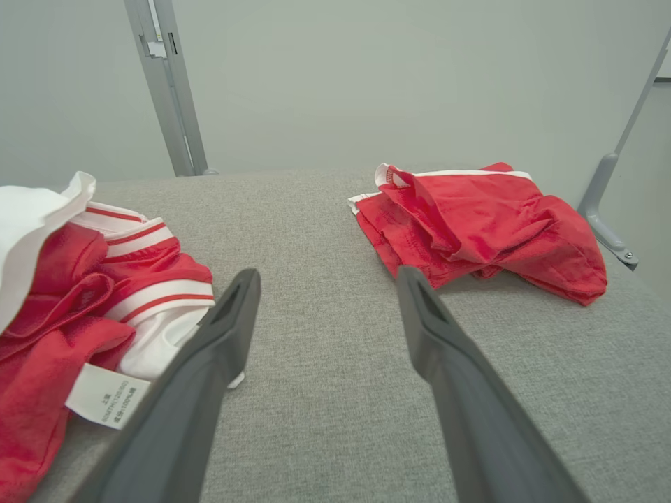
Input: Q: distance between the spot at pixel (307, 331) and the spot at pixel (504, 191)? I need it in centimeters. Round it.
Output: 21
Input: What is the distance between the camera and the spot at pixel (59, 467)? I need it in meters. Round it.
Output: 0.16
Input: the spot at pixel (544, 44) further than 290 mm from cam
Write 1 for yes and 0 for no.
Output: 1
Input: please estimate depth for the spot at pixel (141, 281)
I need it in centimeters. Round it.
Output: 20
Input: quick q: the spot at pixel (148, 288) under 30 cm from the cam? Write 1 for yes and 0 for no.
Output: 1
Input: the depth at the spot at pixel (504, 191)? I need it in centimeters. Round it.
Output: 30
